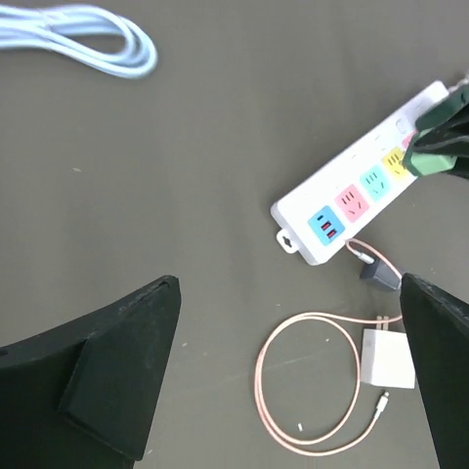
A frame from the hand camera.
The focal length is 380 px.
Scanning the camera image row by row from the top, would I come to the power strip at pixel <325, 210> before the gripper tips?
yes

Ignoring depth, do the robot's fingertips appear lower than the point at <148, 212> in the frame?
yes

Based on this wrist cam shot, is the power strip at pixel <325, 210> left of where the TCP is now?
no

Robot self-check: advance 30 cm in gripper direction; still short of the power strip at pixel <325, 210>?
no

